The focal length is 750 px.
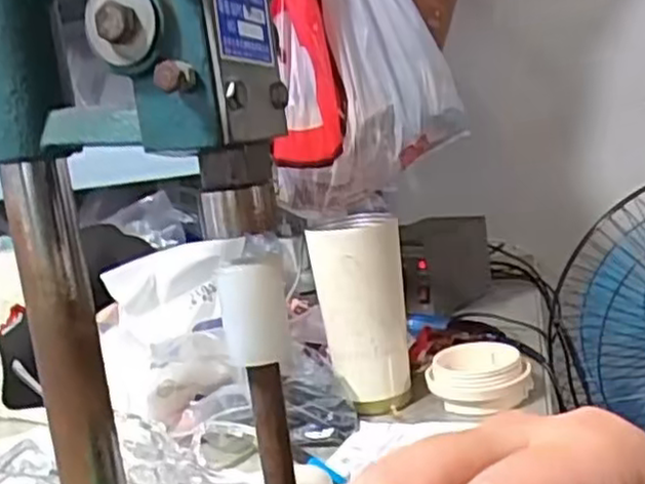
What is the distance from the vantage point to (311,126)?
70.1 centimetres

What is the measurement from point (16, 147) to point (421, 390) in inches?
18.04

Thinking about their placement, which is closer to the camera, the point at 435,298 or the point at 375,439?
the point at 375,439

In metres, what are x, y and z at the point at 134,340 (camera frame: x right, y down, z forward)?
(-0.161, 0.085, 0.642)

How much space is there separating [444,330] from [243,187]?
52.1 cm

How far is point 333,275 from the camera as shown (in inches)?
24.51

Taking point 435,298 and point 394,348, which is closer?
point 394,348

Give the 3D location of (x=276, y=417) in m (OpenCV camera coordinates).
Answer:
(-0.019, 0.071, 0.303)

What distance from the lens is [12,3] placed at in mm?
303

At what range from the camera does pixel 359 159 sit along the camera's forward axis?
731 mm

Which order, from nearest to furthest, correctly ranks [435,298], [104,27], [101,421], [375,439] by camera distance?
[104,27]
[101,421]
[375,439]
[435,298]

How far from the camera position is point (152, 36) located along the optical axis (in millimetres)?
262

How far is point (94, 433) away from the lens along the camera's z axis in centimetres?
34.6

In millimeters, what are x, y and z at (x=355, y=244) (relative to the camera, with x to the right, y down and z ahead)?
(27, 2, 609)

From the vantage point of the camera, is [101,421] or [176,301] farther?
[176,301]

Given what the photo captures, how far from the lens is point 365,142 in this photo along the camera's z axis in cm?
71.5

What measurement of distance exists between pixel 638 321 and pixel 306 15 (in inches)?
16.08

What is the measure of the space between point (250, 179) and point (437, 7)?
0.636 m

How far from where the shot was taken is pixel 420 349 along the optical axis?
74.5 centimetres

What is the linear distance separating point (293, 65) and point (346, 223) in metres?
0.152

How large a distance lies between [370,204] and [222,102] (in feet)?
2.041

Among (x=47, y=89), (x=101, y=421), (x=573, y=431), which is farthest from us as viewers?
(x=101, y=421)

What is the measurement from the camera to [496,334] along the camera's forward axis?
2.458 ft
